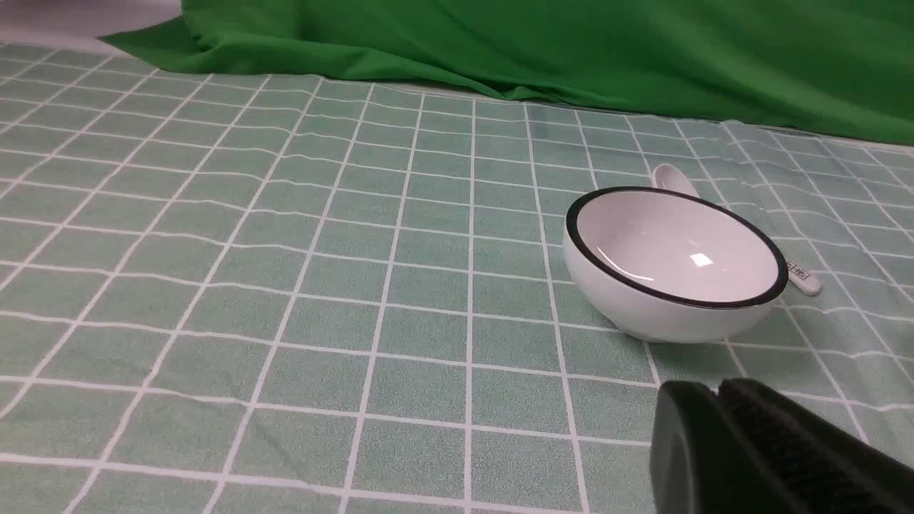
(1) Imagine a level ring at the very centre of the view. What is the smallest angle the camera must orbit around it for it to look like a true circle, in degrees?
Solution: 55
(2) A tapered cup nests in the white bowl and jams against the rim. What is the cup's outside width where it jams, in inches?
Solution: 4.1
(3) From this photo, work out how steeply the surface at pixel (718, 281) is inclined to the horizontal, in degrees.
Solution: 41
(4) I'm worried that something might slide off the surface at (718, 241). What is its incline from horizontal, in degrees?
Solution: 49
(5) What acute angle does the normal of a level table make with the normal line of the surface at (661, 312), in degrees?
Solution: 77
